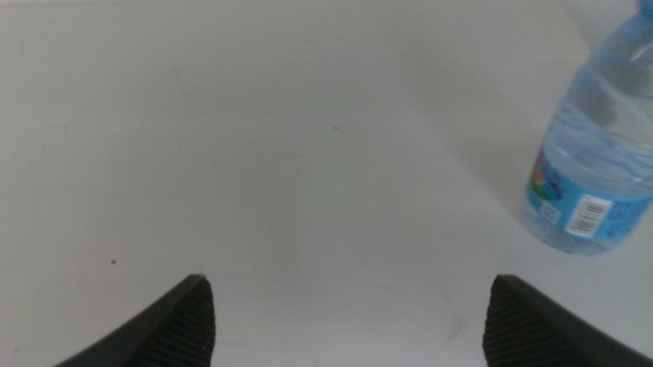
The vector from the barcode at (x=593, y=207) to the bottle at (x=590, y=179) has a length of 1.8 cm.
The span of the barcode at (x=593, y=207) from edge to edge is 1.6 cm.
